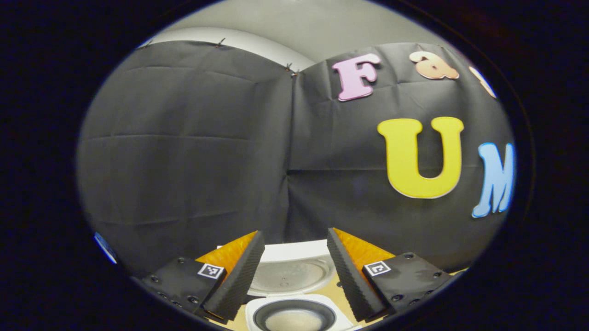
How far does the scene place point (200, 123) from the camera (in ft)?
1.75

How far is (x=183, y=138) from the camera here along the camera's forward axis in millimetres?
488

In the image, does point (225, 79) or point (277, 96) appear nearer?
point (225, 79)

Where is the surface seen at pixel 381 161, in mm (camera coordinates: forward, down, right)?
(514, -35, 348)

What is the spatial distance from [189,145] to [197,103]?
0.23 meters

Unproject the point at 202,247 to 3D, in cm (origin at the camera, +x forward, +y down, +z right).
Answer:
(52.6, 44.7, -45.8)

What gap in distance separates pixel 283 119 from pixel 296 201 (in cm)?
55.8

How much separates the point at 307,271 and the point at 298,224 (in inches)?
24.33

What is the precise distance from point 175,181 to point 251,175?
37.7 cm

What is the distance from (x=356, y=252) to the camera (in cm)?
8.8

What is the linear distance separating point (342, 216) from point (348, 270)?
627 millimetres

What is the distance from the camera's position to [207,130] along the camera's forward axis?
0.56 meters

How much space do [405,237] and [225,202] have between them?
0.82m

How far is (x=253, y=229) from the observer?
697mm

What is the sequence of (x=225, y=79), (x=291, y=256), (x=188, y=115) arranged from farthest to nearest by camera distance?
(x=225, y=79) > (x=188, y=115) > (x=291, y=256)

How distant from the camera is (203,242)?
1.747 ft

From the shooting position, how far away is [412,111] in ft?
1.30

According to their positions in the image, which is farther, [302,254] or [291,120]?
[291,120]

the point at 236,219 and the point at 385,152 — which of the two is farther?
the point at 236,219

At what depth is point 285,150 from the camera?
821mm

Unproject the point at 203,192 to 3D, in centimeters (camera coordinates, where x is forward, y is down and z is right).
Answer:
(55.6, 11.9, -40.6)

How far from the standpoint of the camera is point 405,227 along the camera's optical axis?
0.42 m

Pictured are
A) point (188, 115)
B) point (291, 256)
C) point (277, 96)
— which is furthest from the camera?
point (277, 96)
